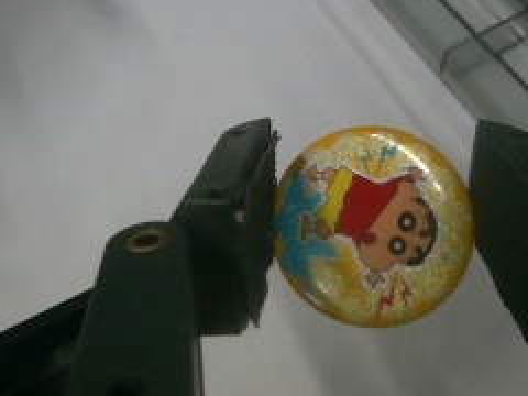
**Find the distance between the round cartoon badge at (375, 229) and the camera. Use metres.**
I'd say 0.084 metres.

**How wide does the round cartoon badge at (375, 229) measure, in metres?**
About 0.035 metres, judging by the image.

